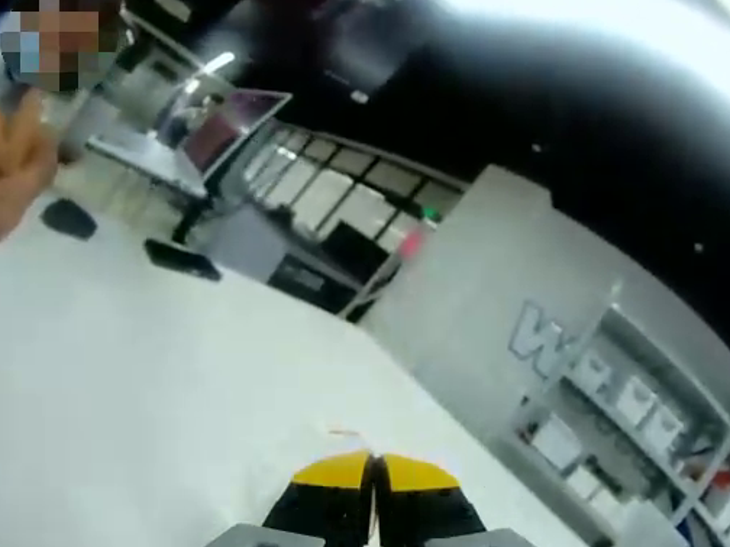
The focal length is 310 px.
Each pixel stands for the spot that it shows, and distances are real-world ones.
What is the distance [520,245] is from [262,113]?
8.511 feet

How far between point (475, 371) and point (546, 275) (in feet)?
3.400

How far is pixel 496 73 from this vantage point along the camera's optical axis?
2.138 metres

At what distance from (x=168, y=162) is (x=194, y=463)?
1.950 feet

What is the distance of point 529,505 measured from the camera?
0.550 meters

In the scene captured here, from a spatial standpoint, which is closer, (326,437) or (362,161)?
(326,437)

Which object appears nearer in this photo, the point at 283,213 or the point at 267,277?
the point at 267,277

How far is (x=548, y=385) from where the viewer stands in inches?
77.10

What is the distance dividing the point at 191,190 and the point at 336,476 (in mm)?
559

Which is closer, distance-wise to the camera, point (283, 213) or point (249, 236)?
point (249, 236)

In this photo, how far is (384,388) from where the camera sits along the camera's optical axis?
2.331ft

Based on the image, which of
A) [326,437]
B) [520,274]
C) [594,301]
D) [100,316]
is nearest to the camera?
[100,316]

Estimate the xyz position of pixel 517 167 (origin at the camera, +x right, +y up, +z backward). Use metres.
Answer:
(1.639, 1.202, -2.903)

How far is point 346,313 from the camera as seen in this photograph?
297.2 centimetres

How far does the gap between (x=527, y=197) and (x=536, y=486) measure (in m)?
2.602

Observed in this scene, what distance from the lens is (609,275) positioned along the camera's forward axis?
2.030 metres

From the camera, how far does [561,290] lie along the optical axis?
7.247 feet

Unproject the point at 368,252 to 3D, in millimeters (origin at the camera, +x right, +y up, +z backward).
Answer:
(41, 232, -3376)

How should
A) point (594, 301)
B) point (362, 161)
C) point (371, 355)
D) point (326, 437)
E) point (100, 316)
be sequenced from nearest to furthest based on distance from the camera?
1. point (100, 316)
2. point (326, 437)
3. point (371, 355)
4. point (594, 301)
5. point (362, 161)

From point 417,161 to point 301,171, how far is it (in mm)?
2147

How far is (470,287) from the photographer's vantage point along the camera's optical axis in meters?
2.638

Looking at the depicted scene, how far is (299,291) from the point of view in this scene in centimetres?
247.8

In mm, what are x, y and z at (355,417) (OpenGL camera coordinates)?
(-16, -243, -479)
